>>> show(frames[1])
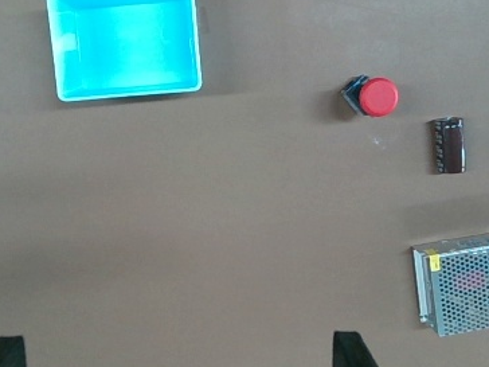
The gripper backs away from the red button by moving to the left.
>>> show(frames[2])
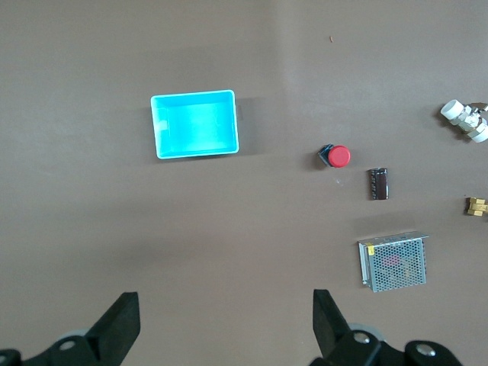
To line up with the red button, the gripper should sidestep right.
